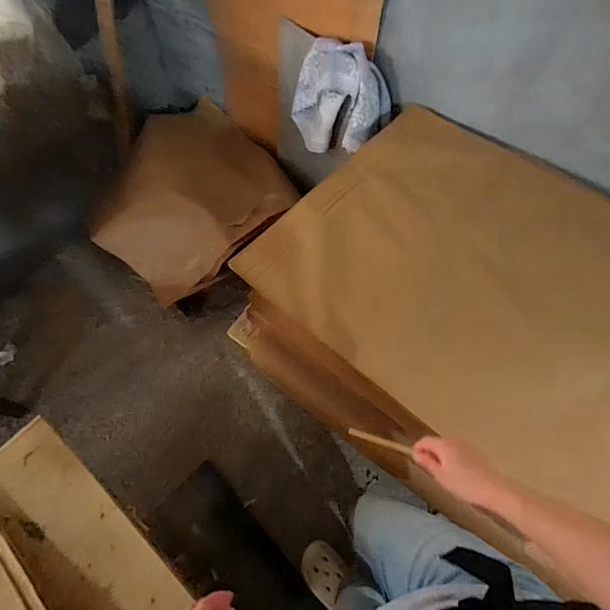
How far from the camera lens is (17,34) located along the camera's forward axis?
1.092 metres

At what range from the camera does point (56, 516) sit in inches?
25.39

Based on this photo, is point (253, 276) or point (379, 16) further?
point (379, 16)

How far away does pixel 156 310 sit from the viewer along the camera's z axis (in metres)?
1.483

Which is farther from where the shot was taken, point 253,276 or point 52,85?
point 52,85

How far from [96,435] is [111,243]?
2.287ft

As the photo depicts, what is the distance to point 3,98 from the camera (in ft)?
3.773

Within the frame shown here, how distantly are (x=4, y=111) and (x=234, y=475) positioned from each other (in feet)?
4.501

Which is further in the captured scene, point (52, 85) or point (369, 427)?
point (52, 85)

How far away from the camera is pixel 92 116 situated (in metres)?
1.433

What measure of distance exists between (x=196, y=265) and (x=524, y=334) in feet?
3.505

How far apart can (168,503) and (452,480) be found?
40.67 inches

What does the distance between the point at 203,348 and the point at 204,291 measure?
215 millimetres

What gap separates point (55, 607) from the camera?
22.29 inches

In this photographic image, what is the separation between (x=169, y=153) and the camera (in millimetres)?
1325

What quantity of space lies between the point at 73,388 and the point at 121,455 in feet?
1.102

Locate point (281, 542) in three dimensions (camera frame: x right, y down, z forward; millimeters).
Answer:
(-75, 752, 1210)

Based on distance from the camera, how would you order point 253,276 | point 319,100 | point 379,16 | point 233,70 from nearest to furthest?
1. point 253,276
2. point 379,16
3. point 319,100
4. point 233,70

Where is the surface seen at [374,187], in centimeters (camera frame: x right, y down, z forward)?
(17.4, -29.3, 94.2)

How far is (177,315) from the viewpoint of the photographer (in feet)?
4.766

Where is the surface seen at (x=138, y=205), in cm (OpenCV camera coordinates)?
(-61.3, -36.5, 139.0)

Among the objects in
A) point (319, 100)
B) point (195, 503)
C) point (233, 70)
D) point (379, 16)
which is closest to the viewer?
point (379, 16)

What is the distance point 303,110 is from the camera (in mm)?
1181
